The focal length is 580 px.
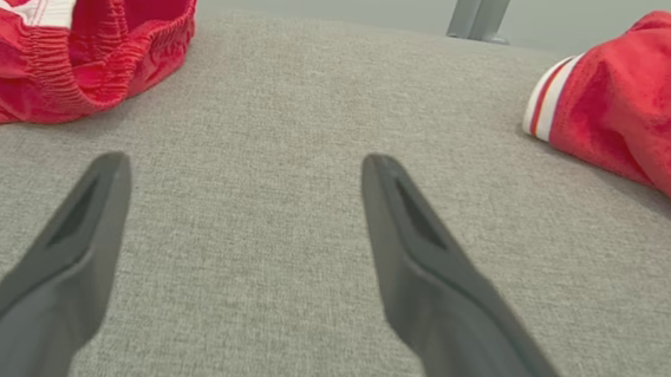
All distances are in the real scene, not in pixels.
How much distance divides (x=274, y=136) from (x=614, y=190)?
0.171 m

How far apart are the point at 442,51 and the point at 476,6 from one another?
0.393m

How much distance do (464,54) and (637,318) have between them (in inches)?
9.31

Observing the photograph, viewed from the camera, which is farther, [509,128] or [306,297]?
[509,128]

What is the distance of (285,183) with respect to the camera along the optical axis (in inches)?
10.50

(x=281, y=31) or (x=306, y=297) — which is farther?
(x=281, y=31)

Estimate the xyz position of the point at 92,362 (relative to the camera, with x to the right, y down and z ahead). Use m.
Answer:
(-0.080, 0.058, 0.185)

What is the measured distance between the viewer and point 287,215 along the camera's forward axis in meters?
0.252

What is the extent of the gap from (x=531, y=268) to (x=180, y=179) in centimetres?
15.4

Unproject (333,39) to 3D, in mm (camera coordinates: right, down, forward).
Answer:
(-1, -106, 411)

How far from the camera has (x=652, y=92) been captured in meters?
0.310

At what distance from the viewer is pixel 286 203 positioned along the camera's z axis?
0.257 m

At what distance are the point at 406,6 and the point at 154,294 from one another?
651 millimetres

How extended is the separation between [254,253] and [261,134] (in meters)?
0.081

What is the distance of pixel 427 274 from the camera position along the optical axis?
83mm

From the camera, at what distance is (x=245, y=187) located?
0.260 meters

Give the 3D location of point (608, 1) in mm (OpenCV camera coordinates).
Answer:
(352, -245, 801)

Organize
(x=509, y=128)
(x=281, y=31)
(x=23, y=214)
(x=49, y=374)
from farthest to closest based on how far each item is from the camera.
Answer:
1. (x=281, y=31)
2. (x=509, y=128)
3. (x=23, y=214)
4. (x=49, y=374)

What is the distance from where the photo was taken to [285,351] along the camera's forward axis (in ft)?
0.674

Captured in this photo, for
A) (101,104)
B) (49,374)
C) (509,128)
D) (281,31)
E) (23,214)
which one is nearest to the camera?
(49,374)

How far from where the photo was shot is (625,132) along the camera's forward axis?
309 millimetres

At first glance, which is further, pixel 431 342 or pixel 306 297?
pixel 306 297

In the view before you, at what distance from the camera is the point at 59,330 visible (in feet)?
0.234
